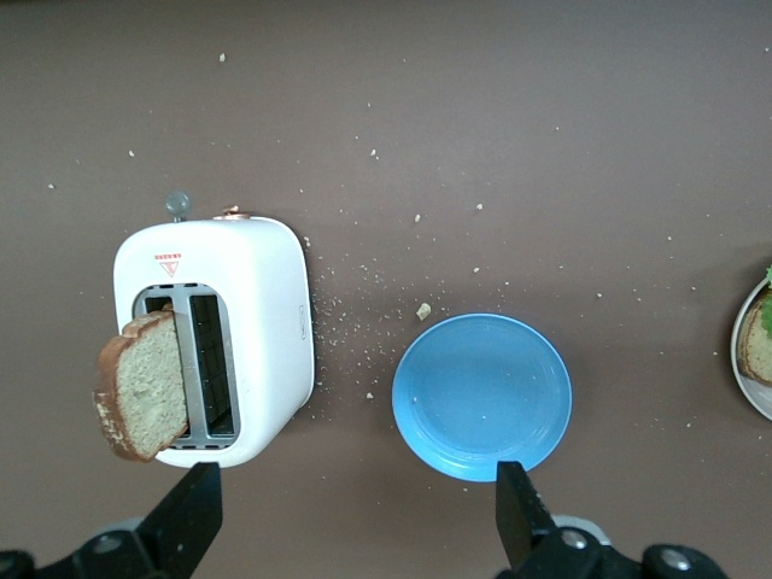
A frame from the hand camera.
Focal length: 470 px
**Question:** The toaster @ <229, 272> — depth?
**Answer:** That's 0.385 metres.

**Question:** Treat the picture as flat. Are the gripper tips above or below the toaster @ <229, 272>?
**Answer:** In the picture, the gripper tips are below the toaster @ <229, 272>.

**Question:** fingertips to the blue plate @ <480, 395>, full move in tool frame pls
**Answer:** The gripper should go 0.114 metres right, 0.086 metres down and 0.368 metres forward.

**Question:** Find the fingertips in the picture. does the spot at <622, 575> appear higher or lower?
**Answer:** The spot at <622, 575> is lower in the picture.

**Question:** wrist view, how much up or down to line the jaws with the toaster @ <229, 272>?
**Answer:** Roughly 0.061 metres up.

